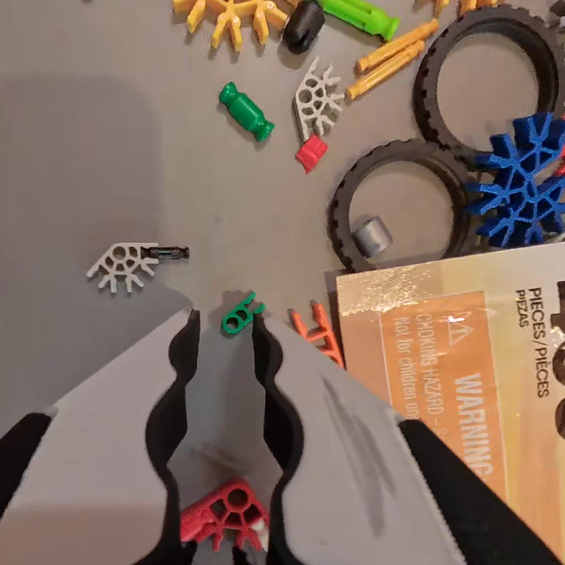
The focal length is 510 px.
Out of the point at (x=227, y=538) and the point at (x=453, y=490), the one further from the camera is the point at (x=227, y=538).
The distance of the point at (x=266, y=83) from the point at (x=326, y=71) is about 1.8 cm.
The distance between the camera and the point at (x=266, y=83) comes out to 16.4 cm.
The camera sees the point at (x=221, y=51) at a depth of 16.3 cm.
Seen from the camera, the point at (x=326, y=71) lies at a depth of 16.6 cm.
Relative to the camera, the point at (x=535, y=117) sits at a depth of 16.6 cm.
